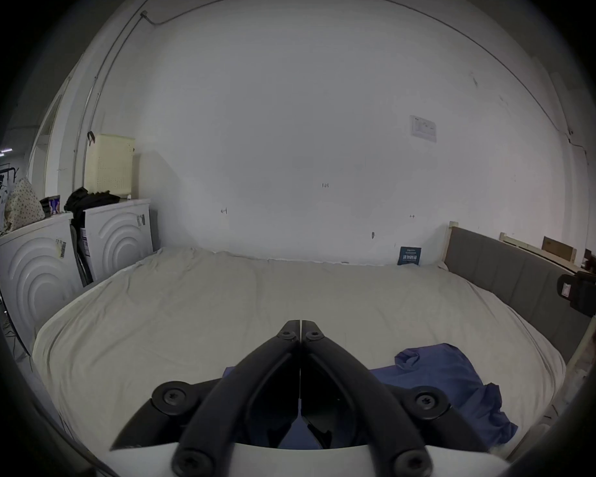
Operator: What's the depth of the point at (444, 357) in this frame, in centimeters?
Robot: Roughly 33.2 centimeters.
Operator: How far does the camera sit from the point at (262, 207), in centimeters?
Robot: Approximately 113.8 centimeters.
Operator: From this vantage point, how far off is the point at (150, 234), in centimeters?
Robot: I'd say 109.1 centimeters.
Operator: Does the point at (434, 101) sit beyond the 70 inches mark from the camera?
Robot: No
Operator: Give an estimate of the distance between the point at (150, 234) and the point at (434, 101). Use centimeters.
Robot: About 235.3 centimeters.
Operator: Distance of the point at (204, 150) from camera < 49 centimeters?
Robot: No
